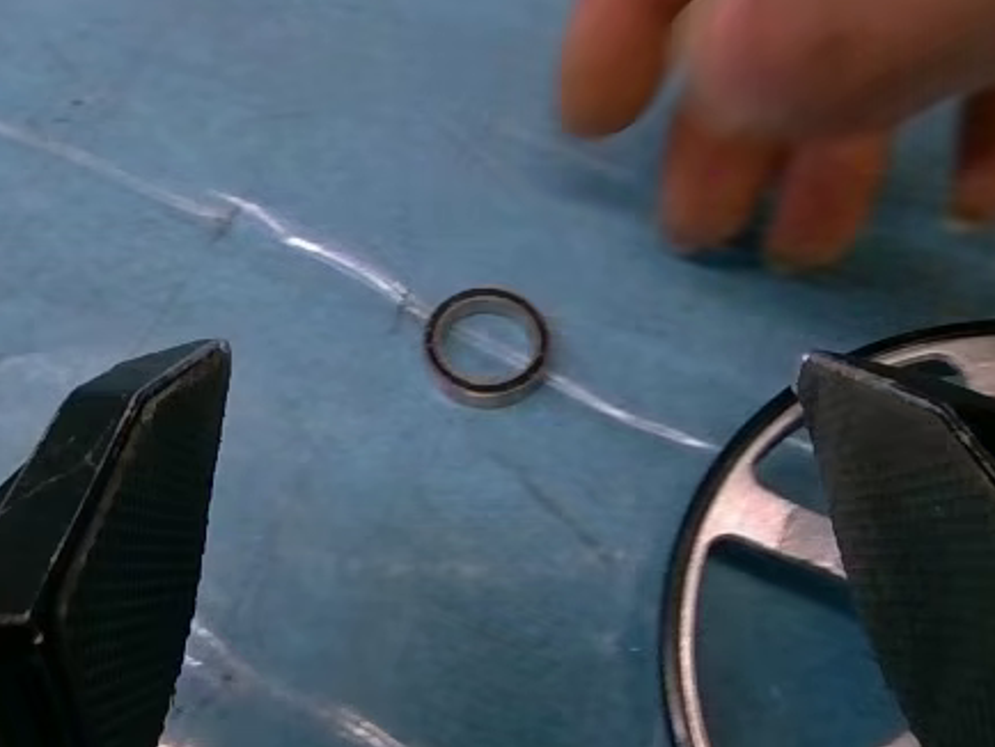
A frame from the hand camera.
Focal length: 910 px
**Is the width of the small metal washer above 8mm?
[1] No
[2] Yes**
[2]

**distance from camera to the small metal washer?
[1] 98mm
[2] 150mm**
[2]

